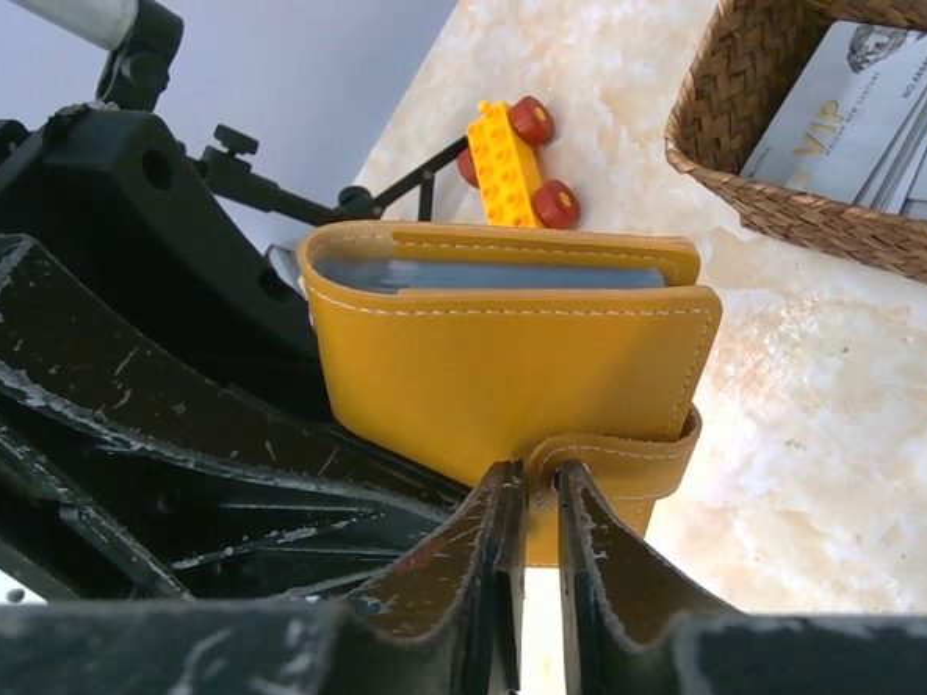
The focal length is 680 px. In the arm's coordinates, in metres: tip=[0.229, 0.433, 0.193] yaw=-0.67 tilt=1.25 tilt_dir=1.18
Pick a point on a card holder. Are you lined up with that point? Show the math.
Card holder: at (534, 374)
Going straight down, the gripper lands at: (811, 520)
Error right in the picture ≈ 0.018 m (measured in the arm's xy plane; from this camera angle, the point appears left of the landing spot)
Error up in the picture ≈ 0.014 m
Picture right, in the arm's axes = (cos(yaw), sin(yaw)) = (cos(-0.67), sin(-0.67)) = (0.784, -0.621)
Picture up, in the arm's axes = (-sin(yaw), cos(yaw)) = (0.621, 0.784)
Move = error right × picture right + error up × picture up = 0.018 × (0.784, -0.621) + 0.014 × (0.621, 0.784) = (0.023, 0.000) m
Target = tip + move = (0.229, 0.433) + (0.023, 0.000) = (0.252, 0.433) m
Distance to move = √(0.023² + 0.000²) = 0.023 m
Lined up (within 0.02 m)? 0.023 ≥ 0.02, so no
